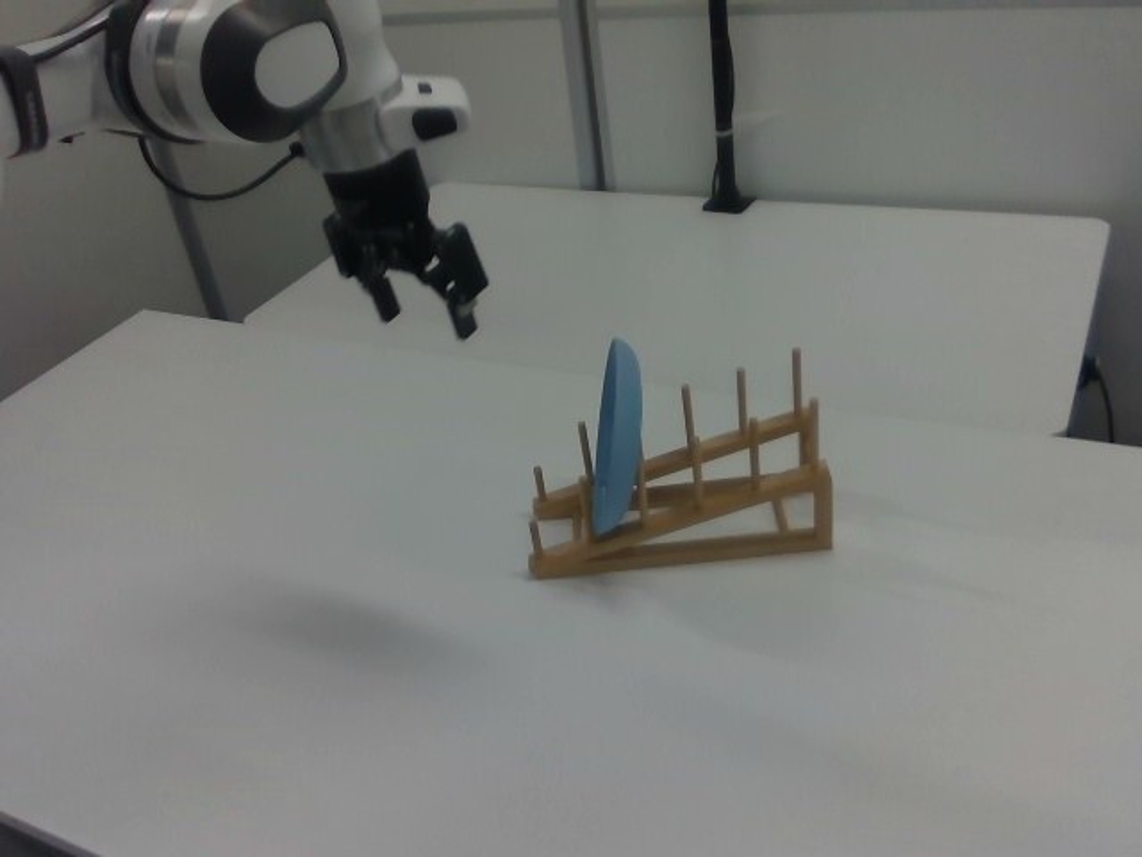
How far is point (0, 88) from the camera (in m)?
0.67
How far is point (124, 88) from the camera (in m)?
0.72
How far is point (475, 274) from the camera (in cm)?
87.7
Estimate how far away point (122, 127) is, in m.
0.75
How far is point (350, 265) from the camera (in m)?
0.94
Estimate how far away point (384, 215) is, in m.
0.84
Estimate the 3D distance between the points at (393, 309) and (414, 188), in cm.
15.2
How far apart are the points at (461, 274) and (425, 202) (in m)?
0.06
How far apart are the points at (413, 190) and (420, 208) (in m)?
0.02
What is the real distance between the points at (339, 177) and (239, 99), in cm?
15.0
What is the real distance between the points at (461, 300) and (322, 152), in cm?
16.0
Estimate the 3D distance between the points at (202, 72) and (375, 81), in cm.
14.1
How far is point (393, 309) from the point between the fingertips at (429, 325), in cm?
4.5
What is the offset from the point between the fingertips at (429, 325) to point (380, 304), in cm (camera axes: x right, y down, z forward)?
-4.4, -2.0, 0.9
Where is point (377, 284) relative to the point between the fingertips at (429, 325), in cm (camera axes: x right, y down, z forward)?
-4.5, -3.6, 0.1
